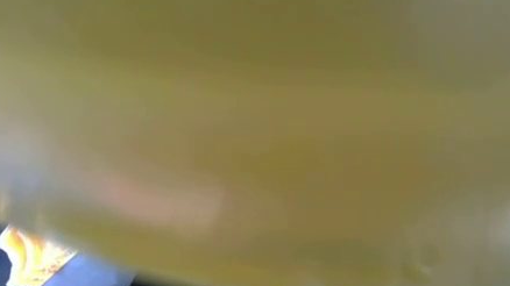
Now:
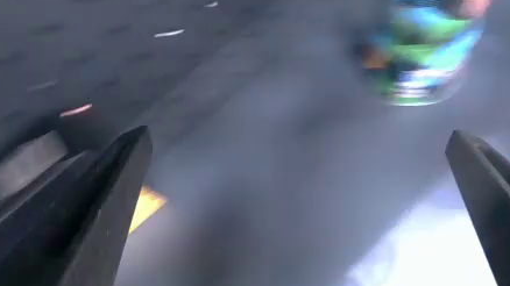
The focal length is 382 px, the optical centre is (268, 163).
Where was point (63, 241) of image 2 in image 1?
on the gripper
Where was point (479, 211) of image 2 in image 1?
on the gripper
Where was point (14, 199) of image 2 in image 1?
out of view
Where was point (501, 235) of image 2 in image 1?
on the gripper
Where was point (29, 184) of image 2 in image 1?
out of view
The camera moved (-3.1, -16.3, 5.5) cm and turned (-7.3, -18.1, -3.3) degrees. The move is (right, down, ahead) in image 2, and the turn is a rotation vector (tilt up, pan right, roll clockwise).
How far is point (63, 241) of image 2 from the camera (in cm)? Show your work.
Same point in image 1: it moves with the camera, so can't triangulate
Estimated depth ≈ 8.3 cm
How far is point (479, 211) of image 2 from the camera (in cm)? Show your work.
Same point in image 1: it moves with the camera, so can't triangulate
Estimated depth ≈ 10.5 cm
